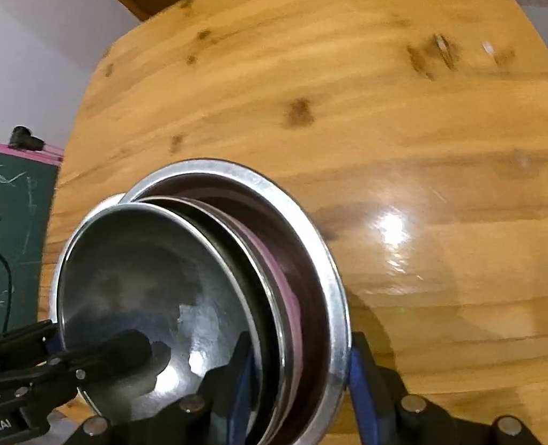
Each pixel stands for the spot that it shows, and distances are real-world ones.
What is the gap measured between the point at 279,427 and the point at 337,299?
0.055 meters

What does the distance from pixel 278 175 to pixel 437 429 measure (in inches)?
8.80

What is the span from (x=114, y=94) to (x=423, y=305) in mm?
507

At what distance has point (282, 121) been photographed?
0.278 metres

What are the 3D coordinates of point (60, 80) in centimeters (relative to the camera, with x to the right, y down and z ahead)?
(-81.8, -55.9, 96.9)

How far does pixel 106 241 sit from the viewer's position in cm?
14.3

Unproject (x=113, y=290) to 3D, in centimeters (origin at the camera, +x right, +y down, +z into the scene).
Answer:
(-8.3, 3.3, 15.1)

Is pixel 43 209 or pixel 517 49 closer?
pixel 517 49

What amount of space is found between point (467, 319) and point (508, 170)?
0.108 m

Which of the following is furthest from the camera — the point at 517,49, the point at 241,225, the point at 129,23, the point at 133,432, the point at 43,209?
the point at 129,23

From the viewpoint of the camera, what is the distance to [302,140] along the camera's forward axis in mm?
262

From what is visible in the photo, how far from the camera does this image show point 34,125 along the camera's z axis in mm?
875

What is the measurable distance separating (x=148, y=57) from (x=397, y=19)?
1.184ft

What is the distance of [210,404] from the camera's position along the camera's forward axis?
7.5 centimetres

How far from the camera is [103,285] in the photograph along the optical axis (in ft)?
0.489

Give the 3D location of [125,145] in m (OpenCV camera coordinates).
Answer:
(-0.189, -0.101, 0.381)

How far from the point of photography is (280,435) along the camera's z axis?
10.9 centimetres

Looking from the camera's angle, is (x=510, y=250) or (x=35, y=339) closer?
(x=35, y=339)

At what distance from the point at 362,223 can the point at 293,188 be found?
62mm

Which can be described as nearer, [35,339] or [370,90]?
[35,339]

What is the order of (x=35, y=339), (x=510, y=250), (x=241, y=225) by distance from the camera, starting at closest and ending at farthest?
1. (x=241, y=225)
2. (x=35, y=339)
3. (x=510, y=250)

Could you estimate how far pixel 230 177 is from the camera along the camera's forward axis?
0.448 feet

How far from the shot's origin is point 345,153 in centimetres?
24.2
